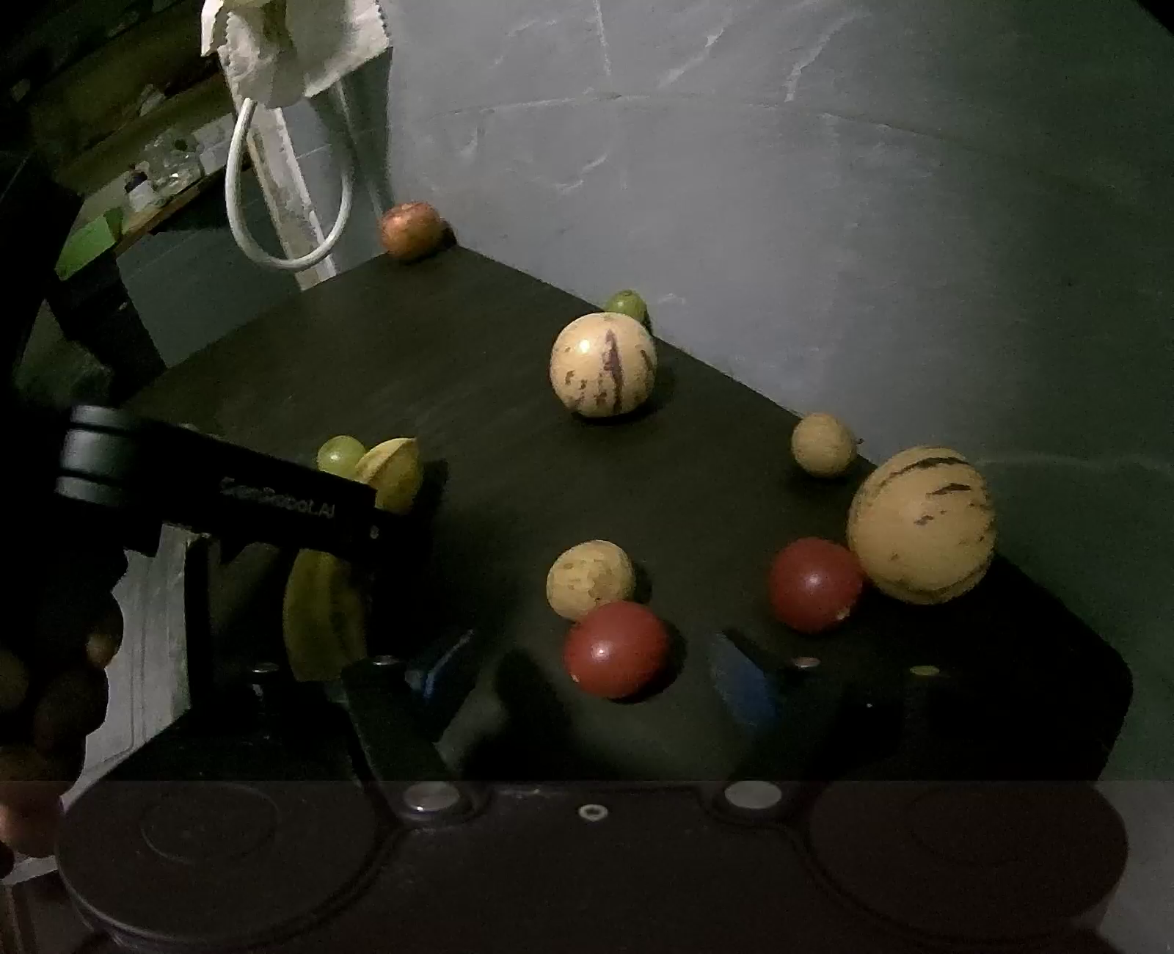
**Which is horizontally closer to the left edge of the image, the tan round fruit seen at (923, 514) or the smooth green fruit seen at (340, 452)?**
the smooth green fruit

**Suppose each object is pasted where the other one was. Is the round reddish-brown fruit seen at (617, 647) now to the right or left of the tan round fruit seen at (923, 514)?**
right

**To slide the round reddish-brown fruit seen at (617, 647) away from the smooth green fruit seen at (340, 452), which way should I push it, right or left, from the camera's view?**
right

